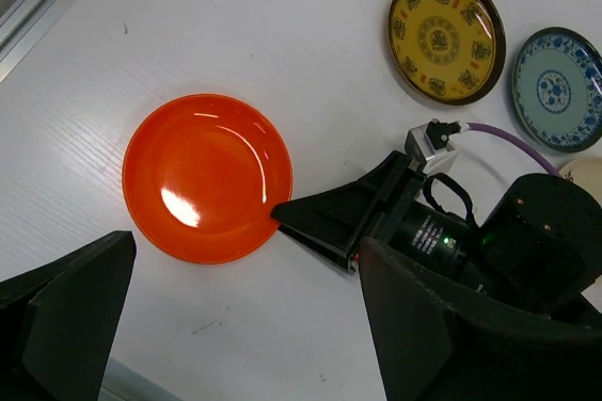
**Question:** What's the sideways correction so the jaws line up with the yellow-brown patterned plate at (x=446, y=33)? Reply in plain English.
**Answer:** My estimate is 8.3 in right.

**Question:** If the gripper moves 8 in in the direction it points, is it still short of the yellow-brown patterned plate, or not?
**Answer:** yes

